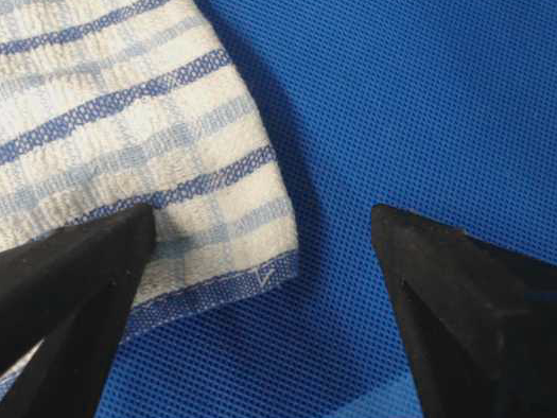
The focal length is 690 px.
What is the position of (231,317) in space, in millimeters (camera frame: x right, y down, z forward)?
(-11, 26, 168)

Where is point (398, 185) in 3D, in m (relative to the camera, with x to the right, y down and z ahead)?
(0.030, -0.006, 0.171)

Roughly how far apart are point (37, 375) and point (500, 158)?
122mm

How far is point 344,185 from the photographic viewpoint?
16.9 cm

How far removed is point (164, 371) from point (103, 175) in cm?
4.8

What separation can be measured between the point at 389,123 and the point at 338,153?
0.62 inches

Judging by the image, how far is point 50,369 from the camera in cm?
11.7

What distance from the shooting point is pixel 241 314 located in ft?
0.545

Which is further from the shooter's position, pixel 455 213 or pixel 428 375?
pixel 455 213

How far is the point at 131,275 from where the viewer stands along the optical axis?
148 millimetres

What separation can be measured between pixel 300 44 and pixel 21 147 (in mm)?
74

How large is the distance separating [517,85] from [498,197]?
3.2 cm

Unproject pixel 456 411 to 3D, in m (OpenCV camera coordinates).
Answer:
(0.030, 0.034, 0.118)

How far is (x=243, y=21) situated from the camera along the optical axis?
0.576 feet

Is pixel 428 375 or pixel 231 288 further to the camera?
pixel 231 288

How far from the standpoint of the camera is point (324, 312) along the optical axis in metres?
0.161

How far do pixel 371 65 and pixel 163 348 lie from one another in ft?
0.290

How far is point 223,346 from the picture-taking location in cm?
15.6

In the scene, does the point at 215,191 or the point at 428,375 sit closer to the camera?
the point at 428,375

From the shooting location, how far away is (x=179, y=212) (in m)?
0.167

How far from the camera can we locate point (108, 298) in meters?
0.138
